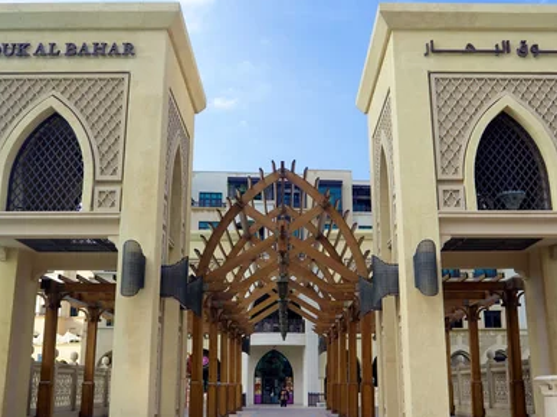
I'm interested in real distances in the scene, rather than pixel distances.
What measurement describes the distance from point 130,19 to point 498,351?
22563 millimetres

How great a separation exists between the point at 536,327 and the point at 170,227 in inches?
283

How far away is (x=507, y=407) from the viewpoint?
1562 cm

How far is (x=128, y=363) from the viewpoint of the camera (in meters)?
9.68

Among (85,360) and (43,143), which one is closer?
(43,143)

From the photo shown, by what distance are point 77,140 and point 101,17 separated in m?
1.99

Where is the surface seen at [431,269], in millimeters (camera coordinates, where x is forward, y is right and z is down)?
(9715, 2178, 871)

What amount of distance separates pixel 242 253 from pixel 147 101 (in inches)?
143

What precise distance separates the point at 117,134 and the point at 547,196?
22.3ft

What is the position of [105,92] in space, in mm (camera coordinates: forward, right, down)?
(10736, -2728, -1832)

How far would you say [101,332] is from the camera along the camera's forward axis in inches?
1055

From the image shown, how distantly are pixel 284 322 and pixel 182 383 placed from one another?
21.6 ft

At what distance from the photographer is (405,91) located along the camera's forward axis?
1057cm

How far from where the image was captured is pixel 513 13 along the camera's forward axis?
426 inches

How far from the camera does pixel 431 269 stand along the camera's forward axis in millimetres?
9715

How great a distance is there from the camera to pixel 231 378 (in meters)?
23.5

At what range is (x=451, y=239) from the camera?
37.0 ft

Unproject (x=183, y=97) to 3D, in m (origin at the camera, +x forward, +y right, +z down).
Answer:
(13.00, -1.82, -2.14)

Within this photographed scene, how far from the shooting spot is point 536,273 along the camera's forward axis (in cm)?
1298

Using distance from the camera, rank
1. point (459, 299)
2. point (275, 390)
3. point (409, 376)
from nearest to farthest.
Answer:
point (409, 376) < point (459, 299) < point (275, 390)

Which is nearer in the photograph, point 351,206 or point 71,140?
point 71,140

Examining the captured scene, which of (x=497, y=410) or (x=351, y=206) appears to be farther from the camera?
(x=351, y=206)

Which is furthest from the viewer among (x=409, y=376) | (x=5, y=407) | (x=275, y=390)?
(x=275, y=390)
